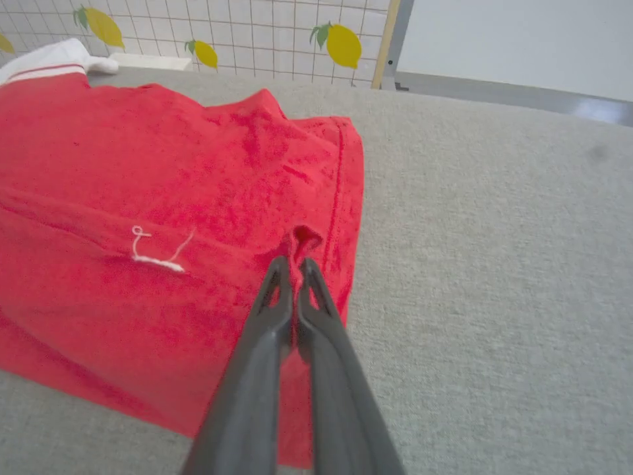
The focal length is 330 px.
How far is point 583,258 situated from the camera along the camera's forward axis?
0.21m

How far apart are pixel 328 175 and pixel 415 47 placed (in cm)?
85.8

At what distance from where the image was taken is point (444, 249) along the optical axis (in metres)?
0.20

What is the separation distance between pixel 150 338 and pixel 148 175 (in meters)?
0.12

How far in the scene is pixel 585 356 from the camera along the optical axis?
6.84 inches

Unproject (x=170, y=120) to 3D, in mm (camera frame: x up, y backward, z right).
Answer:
(92, -244, -114)

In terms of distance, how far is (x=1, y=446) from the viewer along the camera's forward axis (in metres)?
0.12

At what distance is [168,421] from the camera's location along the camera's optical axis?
132 millimetres

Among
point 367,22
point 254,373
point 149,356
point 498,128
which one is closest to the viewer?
point 254,373

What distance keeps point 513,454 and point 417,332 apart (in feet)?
0.20

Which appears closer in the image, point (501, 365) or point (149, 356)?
point (149, 356)

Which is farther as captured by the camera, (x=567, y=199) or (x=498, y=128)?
(x=498, y=128)

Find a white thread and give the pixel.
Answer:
(167, 263)

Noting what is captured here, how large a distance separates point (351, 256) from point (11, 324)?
17.8 cm

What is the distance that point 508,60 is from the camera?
0.91 meters

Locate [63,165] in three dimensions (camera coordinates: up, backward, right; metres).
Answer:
(0.050, -0.208, -0.175)

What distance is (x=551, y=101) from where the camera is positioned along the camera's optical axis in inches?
38.74

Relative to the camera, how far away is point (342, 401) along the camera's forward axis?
0.06 meters
